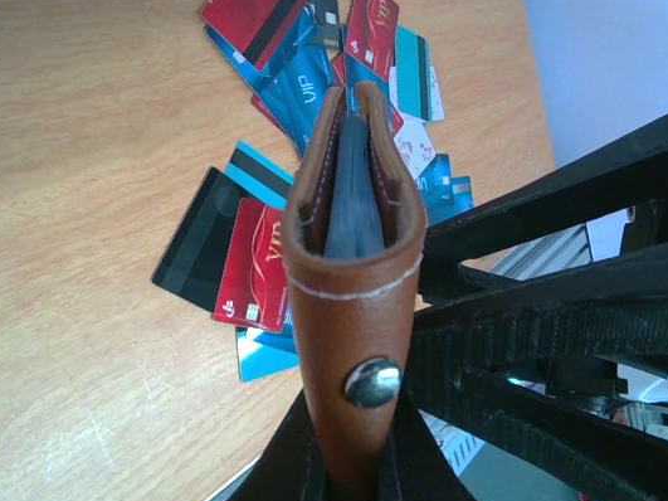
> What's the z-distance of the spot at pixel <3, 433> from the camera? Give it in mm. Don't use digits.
two hundred forty-nine millimetres
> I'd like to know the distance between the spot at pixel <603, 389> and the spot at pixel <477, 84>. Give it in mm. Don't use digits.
three hundred thirty-seven millimetres
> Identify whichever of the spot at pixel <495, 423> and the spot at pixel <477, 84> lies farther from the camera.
the spot at pixel <477, 84>
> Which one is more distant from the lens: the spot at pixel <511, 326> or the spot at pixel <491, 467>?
the spot at pixel <491, 467>
